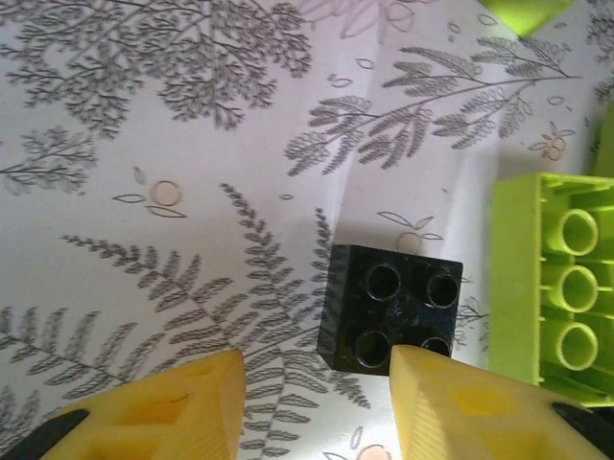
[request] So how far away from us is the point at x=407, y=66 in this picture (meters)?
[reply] Roughly 0.119 m.
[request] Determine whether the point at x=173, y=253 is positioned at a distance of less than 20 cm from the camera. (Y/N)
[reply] Y.
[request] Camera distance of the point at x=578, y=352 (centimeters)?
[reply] Roughly 10.5 cm.
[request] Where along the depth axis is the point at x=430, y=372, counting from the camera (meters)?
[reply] Roughly 0.076 m.
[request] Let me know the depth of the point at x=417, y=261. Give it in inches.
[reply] Roughly 3.8 in.
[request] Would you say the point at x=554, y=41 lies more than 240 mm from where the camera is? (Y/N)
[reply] N.
